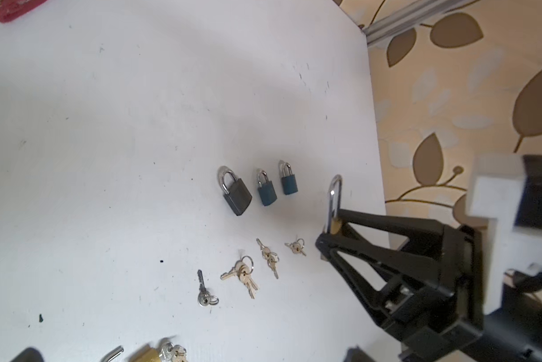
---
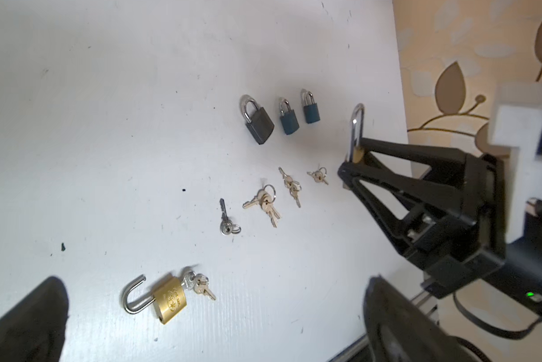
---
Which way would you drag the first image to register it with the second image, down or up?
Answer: Up.
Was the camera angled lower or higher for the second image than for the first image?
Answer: Lower.
